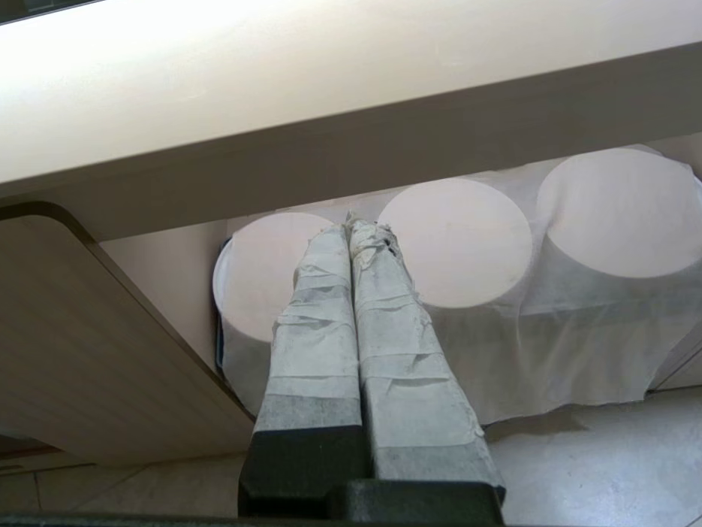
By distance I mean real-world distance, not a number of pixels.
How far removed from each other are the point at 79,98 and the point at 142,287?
214mm

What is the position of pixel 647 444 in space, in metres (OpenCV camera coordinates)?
(0.613, 0.376, 1.041)

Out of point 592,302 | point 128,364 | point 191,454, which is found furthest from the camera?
point 191,454

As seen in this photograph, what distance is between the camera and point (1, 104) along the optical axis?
0.417 metres

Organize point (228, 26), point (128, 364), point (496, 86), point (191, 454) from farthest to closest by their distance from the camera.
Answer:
point (191, 454) → point (128, 364) → point (228, 26) → point (496, 86)

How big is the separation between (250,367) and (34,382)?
0.314 metres

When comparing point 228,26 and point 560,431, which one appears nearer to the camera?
point 228,26

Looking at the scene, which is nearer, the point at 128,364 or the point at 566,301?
the point at 128,364

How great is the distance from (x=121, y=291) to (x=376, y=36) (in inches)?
14.13

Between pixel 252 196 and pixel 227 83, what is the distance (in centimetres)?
9.6

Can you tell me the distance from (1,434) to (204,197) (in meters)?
1.108

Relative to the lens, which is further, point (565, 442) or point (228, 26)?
point (565, 442)

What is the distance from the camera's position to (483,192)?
82.6 cm

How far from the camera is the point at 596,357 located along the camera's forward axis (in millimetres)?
847

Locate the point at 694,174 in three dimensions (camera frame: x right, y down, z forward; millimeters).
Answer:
(550, -143, 814)

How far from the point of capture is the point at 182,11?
0.468m

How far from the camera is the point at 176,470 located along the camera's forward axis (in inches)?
43.16

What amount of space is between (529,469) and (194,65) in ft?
3.297

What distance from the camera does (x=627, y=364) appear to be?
890mm

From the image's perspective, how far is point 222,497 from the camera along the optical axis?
3.455ft

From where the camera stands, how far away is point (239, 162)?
0.378 m

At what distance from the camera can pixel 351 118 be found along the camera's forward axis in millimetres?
355

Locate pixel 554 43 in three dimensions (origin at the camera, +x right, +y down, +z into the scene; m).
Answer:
(0.150, -0.163, 0.366)
